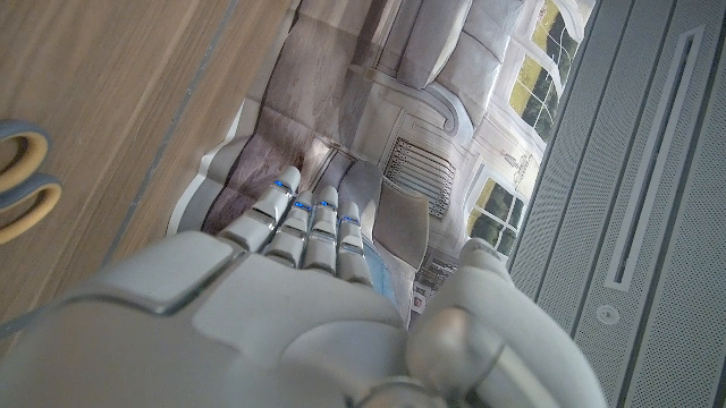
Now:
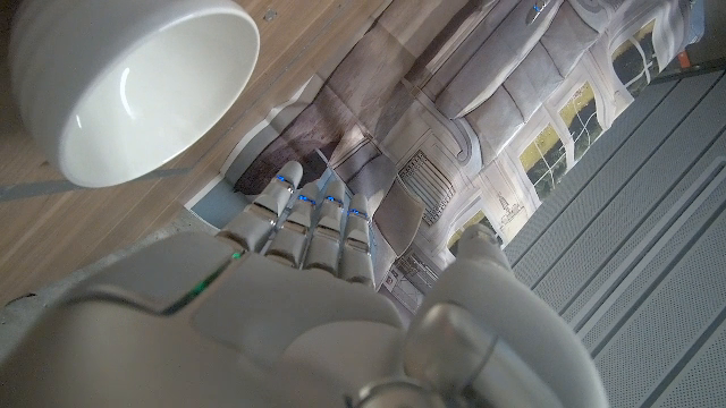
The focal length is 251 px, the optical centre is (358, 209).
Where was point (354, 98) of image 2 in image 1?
[302, 108]
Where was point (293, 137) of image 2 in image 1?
[242, 182]
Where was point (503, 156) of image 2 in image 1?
[492, 109]
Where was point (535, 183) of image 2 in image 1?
[534, 124]
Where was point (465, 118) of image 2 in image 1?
[437, 81]
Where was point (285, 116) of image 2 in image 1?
[222, 160]
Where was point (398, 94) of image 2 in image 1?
[352, 84]
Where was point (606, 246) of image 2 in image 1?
[612, 164]
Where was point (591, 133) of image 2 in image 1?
[569, 50]
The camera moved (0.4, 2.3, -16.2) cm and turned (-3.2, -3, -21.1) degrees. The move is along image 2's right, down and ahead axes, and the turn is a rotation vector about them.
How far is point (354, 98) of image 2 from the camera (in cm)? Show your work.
Match in image 1: (302, 108)
Lens distortion: small, but non-square pixels can throw off triangulation
Depth ~ 79.7 cm
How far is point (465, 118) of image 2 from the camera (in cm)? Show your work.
Match in image 1: (437, 81)
Lens distortion: small, but non-square pixels can throw off triangulation
Depth ~ 76.7 cm
